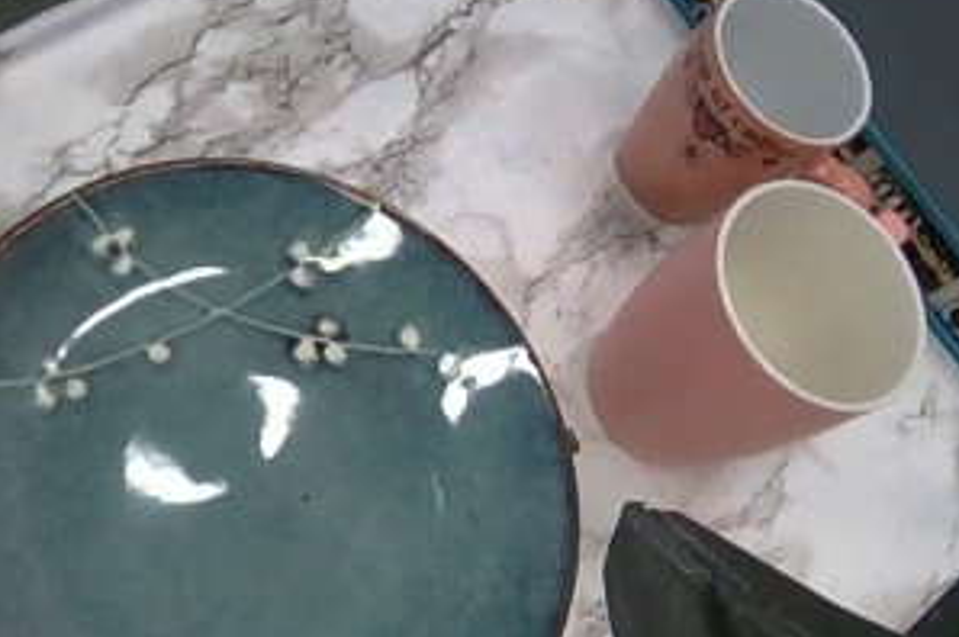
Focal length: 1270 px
<question>To centre the mug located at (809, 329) in the next shot, should the wrist yaw right or left?</question>
<answer>right</answer>
<question>For the mug to come late in a sideways sweep across the picture, which side should the sweep start on, right or left?</question>
<answer>left</answer>
